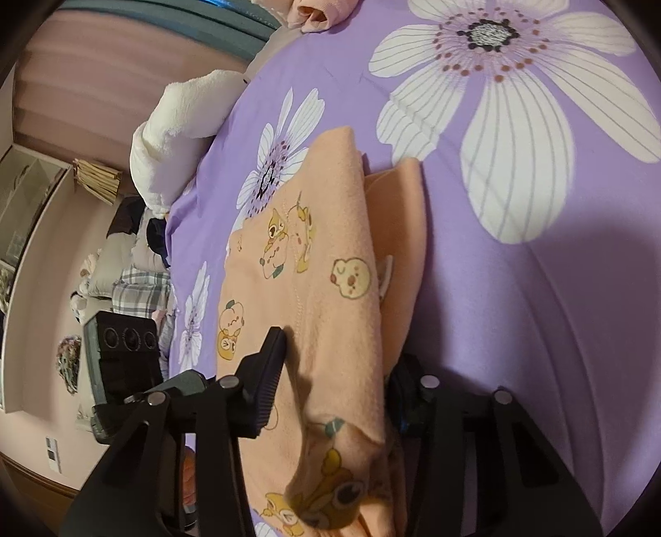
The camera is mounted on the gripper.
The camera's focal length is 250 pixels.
**what depth is the surface at (287, 193) at
Roughly is fine.**
158 mm.

**Out of the surface at (347, 153) and the surface at (128, 163), which one is the farther away?**
The surface at (128, 163).

**I want to know how far the surface at (241, 272) is from the camera. Roughly is fine.**
203 mm.

**Is the separation between the surface at (364, 235) and the camera under 40 mm? True or false?**
False.

**Camera-to-surface at (372, 461) range? Roughly is fine.**
74 mm.

**Report the point-to-point distance between the surface at (287, 193) and the surface at (372, 461). Roughly is fine.**
154 mm.

